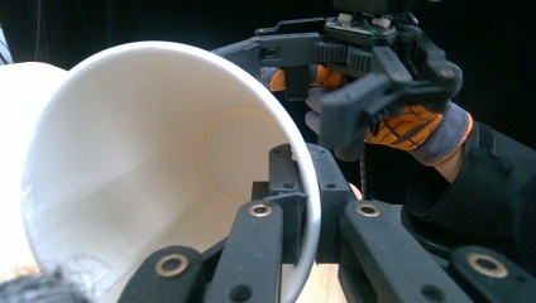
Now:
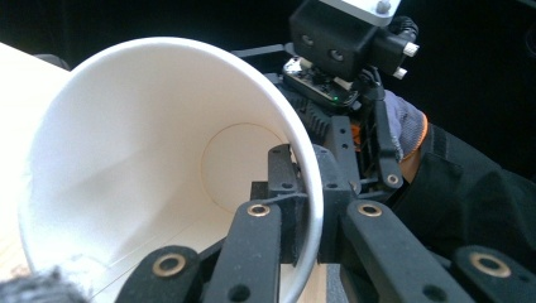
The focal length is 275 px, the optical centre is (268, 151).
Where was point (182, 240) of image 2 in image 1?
hidden
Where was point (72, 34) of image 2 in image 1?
hidden
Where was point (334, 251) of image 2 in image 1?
on the gripper
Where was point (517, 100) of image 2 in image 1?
out of view
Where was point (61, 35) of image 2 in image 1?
hidden
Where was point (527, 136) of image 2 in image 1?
out of view
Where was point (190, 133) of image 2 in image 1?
[236, 138]
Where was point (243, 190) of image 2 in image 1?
hidden
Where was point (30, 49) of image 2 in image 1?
hidden
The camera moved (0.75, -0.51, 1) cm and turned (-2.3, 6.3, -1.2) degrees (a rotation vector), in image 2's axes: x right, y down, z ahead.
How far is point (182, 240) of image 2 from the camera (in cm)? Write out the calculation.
Match in image 1: hidden, so can't triangulate
Depth ~ 16.2 cm
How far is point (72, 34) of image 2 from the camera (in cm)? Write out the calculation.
Match in image 1: hidden, so can't triangulate
Depth ~ 109.8 cm
